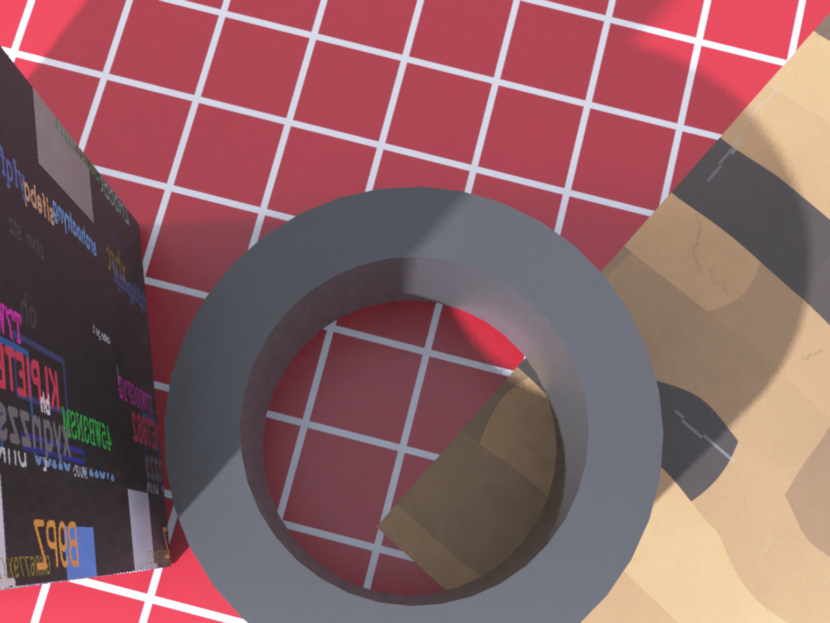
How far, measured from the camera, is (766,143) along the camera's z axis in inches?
12.52

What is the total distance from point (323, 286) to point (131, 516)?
66 millimetres

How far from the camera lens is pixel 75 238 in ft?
0.77

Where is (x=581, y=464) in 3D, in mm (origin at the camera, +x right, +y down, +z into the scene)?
(37, 34, 257)

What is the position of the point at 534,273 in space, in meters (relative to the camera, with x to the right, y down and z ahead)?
(0.027, -0.008, 0.260)

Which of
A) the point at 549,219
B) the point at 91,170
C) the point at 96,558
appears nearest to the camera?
the point at 96,558

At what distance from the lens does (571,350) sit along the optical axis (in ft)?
0.84

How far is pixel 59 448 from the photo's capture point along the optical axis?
20.2 centimetres

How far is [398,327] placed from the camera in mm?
306

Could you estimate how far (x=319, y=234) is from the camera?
0.26m

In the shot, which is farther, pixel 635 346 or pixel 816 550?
pixel 816 550

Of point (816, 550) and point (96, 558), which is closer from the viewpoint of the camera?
point (96, 558)

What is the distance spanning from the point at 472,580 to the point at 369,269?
8.6 cm

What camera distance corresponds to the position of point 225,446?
0.822ft

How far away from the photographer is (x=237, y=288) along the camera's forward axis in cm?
25.7

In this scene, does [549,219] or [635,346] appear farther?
[549,219]

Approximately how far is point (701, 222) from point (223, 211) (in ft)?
0.42

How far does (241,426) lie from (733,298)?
0.454 feet

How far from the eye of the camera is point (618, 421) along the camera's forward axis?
0.25 metres

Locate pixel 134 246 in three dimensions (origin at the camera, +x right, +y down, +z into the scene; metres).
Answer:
(-0.072, -0.017, 0.298)

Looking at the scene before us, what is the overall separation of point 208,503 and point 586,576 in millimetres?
82

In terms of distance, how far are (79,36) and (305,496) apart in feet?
0.46

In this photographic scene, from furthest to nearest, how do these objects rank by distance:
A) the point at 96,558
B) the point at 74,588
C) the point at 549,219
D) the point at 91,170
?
the point at 549,219 → the point at 74,588 → the point at 91,170 → the point at 96,558
